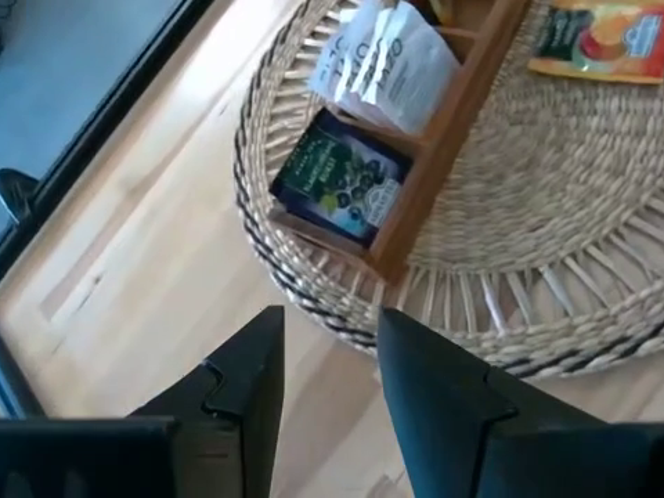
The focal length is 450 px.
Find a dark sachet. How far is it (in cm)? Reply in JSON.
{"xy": [338, 179], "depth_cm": 28.5}
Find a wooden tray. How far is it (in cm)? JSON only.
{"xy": [435, 166], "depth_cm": 28.7}
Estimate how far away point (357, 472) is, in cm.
28.0
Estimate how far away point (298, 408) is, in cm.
30.8
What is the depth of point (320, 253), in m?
0.33
